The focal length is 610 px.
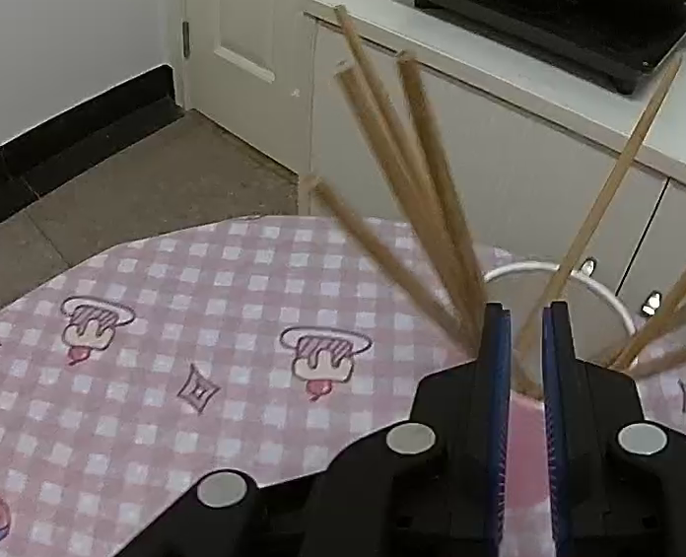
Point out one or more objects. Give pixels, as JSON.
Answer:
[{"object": "chopsticks", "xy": [413, 173]}]

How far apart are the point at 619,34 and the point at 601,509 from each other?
532mm

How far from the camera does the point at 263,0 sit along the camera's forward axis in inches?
52.53

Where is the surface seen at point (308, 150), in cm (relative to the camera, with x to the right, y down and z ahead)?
(-4.2, -14.3, 68.5)

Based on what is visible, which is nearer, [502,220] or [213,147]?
[502,220]

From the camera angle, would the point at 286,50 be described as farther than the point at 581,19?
Yes

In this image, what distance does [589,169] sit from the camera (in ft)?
1.522

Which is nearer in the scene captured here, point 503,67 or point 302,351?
point 302,351

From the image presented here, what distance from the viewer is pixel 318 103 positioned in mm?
631

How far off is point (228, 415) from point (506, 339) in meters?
0.253

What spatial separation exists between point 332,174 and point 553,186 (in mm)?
264

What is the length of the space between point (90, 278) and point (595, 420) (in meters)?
0.375

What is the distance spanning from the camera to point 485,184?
1.786ft

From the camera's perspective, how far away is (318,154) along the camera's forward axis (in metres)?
0.673

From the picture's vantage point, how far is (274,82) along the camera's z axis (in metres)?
1.463

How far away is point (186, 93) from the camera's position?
1743 millimetres

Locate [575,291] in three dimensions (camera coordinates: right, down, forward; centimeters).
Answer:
(10.6, 0.7, 26.7)

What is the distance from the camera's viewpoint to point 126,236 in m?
1.415
